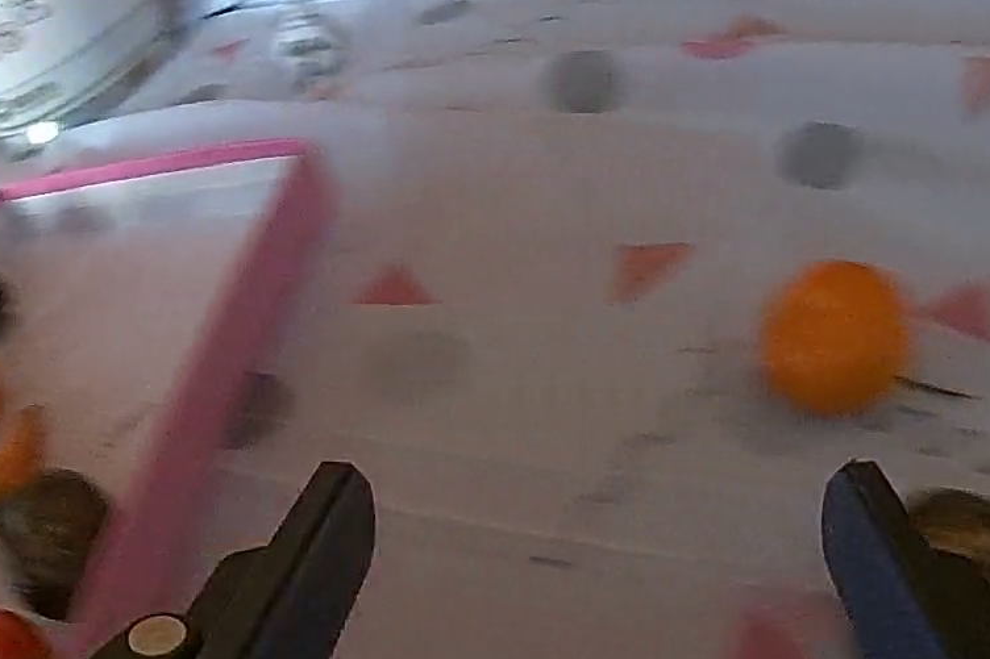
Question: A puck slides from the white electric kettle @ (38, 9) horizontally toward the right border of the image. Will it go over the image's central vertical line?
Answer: yes

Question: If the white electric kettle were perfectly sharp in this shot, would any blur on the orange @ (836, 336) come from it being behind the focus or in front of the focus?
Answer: in front of the focus

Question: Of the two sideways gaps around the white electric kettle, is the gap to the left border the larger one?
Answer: no

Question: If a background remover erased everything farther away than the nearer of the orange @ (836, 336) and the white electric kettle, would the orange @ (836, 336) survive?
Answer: yes

